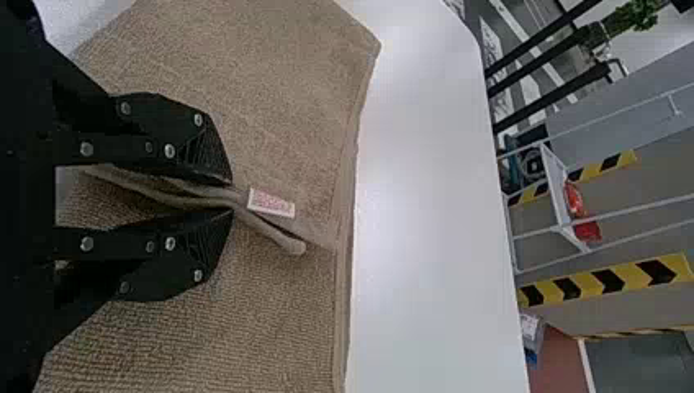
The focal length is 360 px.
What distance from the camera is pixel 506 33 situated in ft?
15.597

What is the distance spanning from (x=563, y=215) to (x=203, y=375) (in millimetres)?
1829

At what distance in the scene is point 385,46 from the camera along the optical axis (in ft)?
1.404

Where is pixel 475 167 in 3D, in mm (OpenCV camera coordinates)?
(160, -35, 460)

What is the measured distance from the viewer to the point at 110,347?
15.0 cm

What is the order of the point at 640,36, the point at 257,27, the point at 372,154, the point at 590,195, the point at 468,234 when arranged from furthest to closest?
the point at 640,36, the point at 590,195, the point at 468,234, the point at 372,154, the point at 257,27

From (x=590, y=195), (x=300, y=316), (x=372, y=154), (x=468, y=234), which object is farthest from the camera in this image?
(x=590, y=195)

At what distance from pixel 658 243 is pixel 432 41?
5.648 feet

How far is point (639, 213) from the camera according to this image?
171.7 cm

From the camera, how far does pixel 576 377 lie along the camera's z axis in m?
2.215

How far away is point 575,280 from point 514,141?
111.4 cm

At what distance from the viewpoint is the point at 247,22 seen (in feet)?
0.911

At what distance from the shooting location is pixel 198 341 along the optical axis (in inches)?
6.78

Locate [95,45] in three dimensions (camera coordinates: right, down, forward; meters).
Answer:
(-0.141, -0.083, 0.194)

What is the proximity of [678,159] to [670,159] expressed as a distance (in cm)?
3.2

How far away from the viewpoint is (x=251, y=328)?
0.626ft

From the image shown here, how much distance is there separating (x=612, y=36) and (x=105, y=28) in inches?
457.70

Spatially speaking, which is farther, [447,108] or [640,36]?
[640,36]

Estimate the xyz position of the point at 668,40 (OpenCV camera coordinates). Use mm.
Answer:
(6819, -3340, 7618)

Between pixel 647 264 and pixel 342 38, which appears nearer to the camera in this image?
pixel 342 38

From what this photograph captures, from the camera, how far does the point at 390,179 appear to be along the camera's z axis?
1.093 feet
